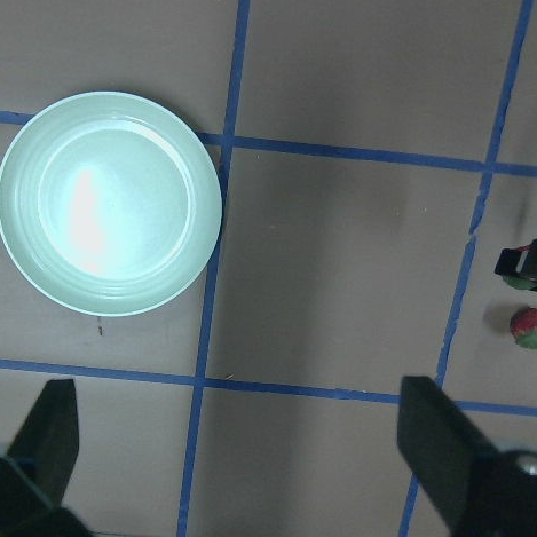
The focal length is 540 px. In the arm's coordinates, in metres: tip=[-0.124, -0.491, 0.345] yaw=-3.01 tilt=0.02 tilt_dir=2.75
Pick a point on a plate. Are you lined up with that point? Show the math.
Plate: pixel (109, 202)
Spot straight below the gripper: (211, 225)
Gap right in the image ≈ -0.091 m
Gap up in the image ≈ 0.021 m
Image right, in the arm's axes = (cos(yaw), sin(yaw)) = (cos(-3.01), sin(-3.01)) = (-0.991, -0.131)
Image up, in the arm's axes = (-sin(yaw), cos(yaw)) = (0.131, -0.991)
Move = gap right × image right + gap up × image up = -0.091 × (-0.991, -0.131) + 0.021 × (0.131, -0.991) = (0.093, -0.009) m
Goal = tip + move = (-0.124, -0.491) + (0.093, -0.009) = (-0.031, -0.500) m
Length of the move = √(0.093² + (-0.009)²) = 0.093 m
Lined up (within 0.02 m)? 0.093 ≥ 0.02, so no
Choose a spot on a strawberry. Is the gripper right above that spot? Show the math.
Strawberry: pixel (528, 328)
Spot straight below the gripper: (211, 225)
Gap right in the image ≈ 0.292 m
Gap up in the image ≈ -0.101 m
Image right, in the arm's axes = (cos(yaw), sin(yaw)) = (cos(-3.01), sin(-3.01)) = (-0.991, -0.131)
Image up, in the arm's axes = (-sin(yaw), cos(yaw)) = (0.131, -0.991)
Move = gap right × image right + gap up × image up = 0.292 × (-0.991, -0.131) + (-0.101) × (0.131, -0.991) = (-0.303, 0.062) m
Goal = tip + move = (-0.124, -0.491) + (-0.303, 0.062) = (-0.427, -0.429) m
Length of the move = √((-0.303)² + 0.062²) = 0.309 m
Lined up (within 0.02 m)? 0.309 ≥ 0.02, so no
